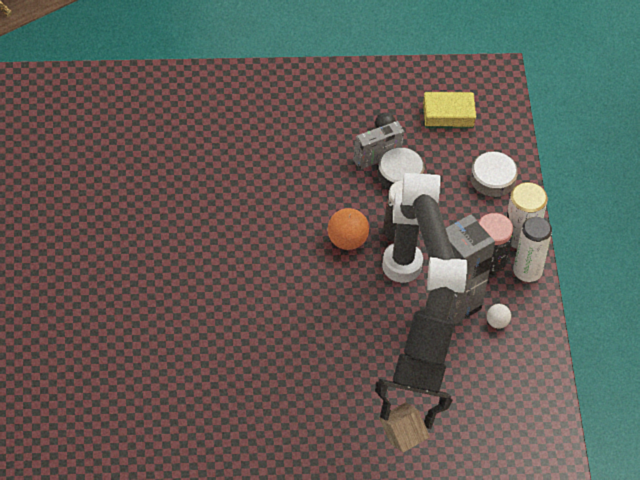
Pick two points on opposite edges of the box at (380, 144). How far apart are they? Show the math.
Real size ≈ 9.6 cm
Endpoints: (354, 154), (403, 136)
Apparent size = √((403 − 354)² + (154 − 136)²) = 52 px
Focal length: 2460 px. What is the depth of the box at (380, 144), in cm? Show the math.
Distance = focal length × real size / apparent size = 2460 × 9.6 / 52 = 454.2 cm
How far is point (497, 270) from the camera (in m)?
4.433
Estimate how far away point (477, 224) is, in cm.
424.2
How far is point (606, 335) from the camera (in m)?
5.293
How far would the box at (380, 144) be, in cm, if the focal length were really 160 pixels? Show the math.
Distance = focal length × real size / apparent size = 160 × 9.6 / 52 = 29.5 cm
